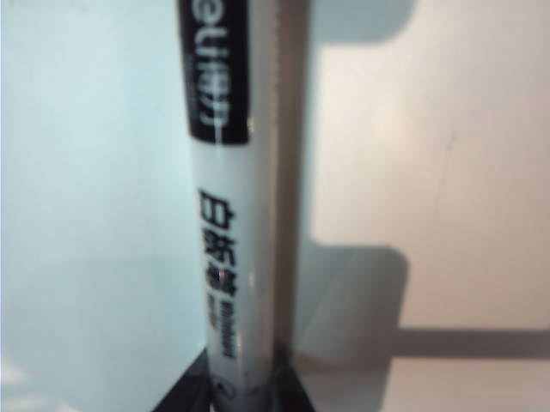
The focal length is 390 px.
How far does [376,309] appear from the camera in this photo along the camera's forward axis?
0.301ft

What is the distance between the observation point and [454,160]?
2.89 inches

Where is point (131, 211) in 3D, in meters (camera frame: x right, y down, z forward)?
(-0.031, 0.001, 0.081)

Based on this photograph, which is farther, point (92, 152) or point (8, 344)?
point (8, 344)

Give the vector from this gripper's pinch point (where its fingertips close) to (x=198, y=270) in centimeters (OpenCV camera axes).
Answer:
(-1.0, -2.3, -0.7)

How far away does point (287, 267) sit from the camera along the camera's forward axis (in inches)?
3.41

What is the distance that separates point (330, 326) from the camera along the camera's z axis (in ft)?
0.311

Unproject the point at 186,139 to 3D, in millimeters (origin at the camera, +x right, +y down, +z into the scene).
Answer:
(-18, -13, 74)

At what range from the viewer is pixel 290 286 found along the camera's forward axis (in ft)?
0.293

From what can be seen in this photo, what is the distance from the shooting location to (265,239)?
0.073m

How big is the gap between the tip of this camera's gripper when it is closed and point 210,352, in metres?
0.015

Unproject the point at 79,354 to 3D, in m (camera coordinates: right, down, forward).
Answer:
(-0.053, 0.038, 0.102)

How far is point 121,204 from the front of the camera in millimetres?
80

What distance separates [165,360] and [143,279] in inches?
1.07

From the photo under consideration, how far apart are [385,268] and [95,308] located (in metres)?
0.069

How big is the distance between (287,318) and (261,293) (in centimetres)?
2.0

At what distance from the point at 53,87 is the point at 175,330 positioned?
61 mm

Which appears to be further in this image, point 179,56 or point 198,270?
point 198,270

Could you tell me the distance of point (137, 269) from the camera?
0.089m

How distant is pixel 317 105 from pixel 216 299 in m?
0.041

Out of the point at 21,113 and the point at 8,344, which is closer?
the point at 21,113

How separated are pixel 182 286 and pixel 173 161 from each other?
31 millimetres

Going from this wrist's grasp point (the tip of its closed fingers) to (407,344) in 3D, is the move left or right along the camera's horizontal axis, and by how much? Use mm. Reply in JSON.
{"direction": "right", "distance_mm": 40}

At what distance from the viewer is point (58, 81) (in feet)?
0.225
